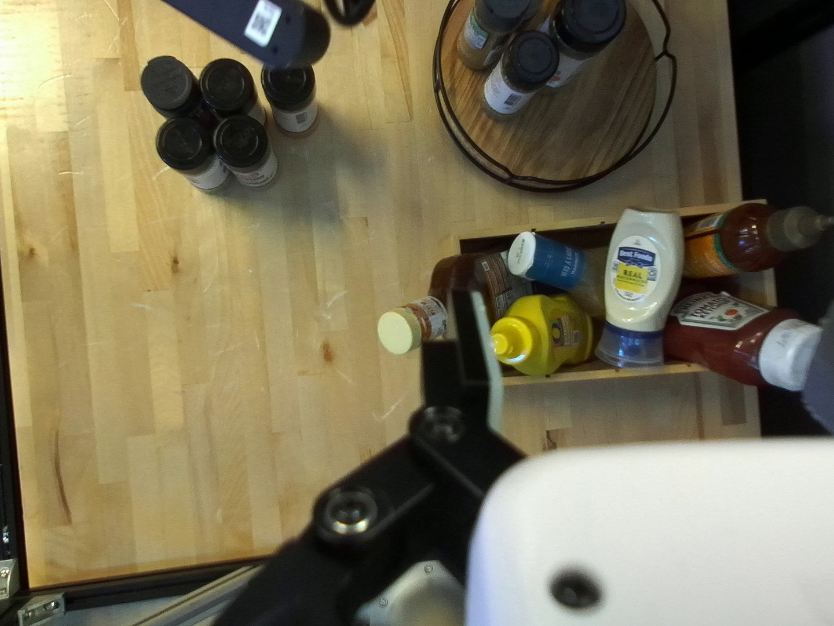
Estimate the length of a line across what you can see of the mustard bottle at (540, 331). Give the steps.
Real span ≈ 7.1 cm
Edge pixels: (533, 295), (550, 373)
Span in pixels = √((550 - 533)² + (373 - 295)²) = 80 px
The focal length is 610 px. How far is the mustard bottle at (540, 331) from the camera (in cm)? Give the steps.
Depth = focal length · real span / span in pixels = 610 · 7.1 / 80 = 54.1 cm
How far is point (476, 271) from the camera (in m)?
0.532
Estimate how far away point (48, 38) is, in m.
0.590
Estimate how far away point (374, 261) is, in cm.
62.4
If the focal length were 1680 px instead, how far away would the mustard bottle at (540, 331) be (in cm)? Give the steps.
Depth = focal length · real span / span in pixels = 1680 · 7.1 / 80 = 149.1 cm
